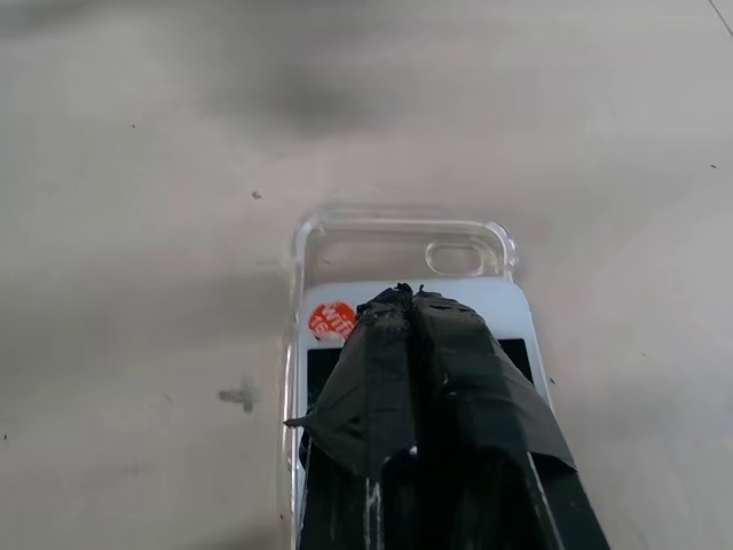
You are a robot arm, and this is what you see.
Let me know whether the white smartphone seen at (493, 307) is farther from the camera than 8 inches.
No

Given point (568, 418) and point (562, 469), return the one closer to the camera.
Point (562, 469)

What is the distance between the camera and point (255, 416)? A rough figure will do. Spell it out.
Four inches

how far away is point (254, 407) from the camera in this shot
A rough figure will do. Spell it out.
Four inches

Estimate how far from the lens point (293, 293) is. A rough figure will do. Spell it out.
Four inches

